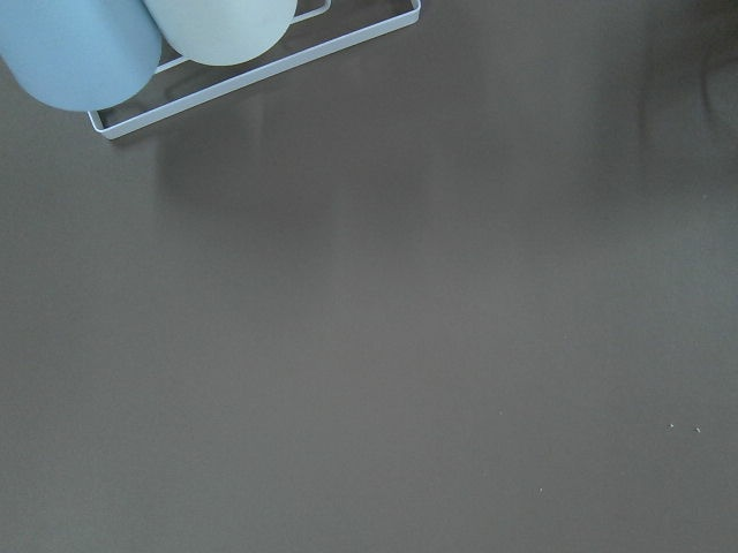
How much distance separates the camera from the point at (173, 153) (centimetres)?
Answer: Roughly 35.7 centimetres from the viewpoint.
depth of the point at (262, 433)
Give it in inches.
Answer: About 13.7 inches from the camera.
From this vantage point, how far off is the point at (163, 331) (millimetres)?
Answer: Maybe 350 millimetres.
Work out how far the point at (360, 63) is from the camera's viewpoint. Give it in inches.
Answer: 14.3 inches.
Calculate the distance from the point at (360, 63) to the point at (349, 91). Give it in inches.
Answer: That's roughly 0.8 inches.
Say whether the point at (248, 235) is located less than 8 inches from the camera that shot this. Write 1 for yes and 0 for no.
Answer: 0
